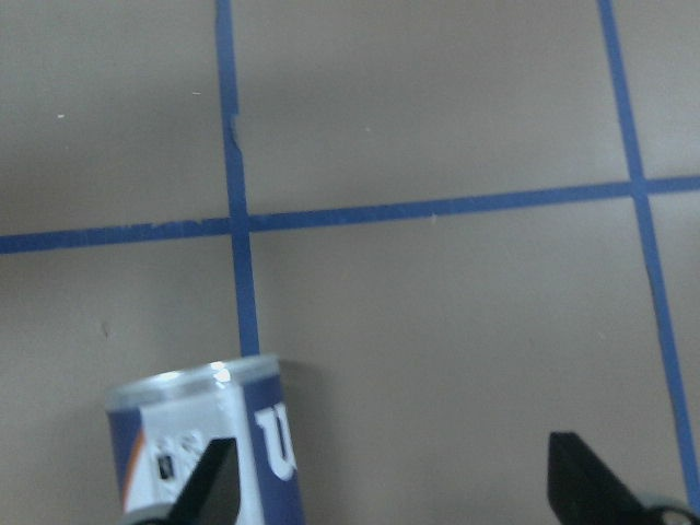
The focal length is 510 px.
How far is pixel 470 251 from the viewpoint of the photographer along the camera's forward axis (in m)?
0.292

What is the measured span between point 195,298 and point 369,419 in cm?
11.4

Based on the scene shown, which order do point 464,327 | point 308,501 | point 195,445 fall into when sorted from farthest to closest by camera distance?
point 464,327
point 308,501
point 195,445

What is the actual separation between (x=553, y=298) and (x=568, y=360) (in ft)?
0.119

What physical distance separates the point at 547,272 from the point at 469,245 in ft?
0.160

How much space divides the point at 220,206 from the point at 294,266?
0.052 m

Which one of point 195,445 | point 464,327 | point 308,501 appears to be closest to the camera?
point 195,445

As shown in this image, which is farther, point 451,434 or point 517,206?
point 517,206

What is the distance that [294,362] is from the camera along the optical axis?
0.273m

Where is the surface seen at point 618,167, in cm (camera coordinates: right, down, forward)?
(16.3, -5.9, 30.9)

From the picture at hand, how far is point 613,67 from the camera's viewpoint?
318mm

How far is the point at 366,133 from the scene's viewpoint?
0.963ft

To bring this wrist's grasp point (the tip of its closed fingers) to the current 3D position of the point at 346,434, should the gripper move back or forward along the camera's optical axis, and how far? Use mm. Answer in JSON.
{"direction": "forward", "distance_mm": 111}

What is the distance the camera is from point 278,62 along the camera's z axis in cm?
29.3

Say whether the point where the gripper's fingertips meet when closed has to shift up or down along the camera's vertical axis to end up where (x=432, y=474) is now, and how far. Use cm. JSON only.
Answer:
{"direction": "down", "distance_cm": 5.5}

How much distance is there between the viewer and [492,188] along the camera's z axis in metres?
0.298

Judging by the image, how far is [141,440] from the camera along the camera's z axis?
0.635 feet

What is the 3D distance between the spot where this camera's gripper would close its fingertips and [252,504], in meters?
0.071

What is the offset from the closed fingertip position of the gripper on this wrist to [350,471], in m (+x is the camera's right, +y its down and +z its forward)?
(-0.013, 0.052, 0.109)

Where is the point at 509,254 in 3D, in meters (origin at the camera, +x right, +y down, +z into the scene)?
(0.091, -0.006, 0.294)

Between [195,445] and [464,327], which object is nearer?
[195,445]

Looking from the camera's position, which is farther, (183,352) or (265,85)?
(265,85)

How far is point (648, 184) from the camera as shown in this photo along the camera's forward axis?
12.22 inches

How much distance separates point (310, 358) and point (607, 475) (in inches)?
6.93

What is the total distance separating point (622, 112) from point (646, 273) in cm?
10.2

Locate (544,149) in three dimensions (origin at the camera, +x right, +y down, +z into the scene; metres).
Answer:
(0.116, -0.069, 0.305)

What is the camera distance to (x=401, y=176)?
29.3cm
